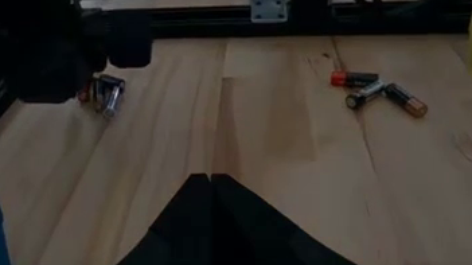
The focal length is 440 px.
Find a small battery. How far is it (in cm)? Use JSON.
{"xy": [398, 94], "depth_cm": 44.0}
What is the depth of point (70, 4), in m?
0.375
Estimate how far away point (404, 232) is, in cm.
31.2
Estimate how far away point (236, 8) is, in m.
0.660
